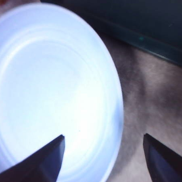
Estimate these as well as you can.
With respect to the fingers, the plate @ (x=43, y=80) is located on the left.
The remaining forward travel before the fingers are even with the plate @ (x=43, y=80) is 3 in.
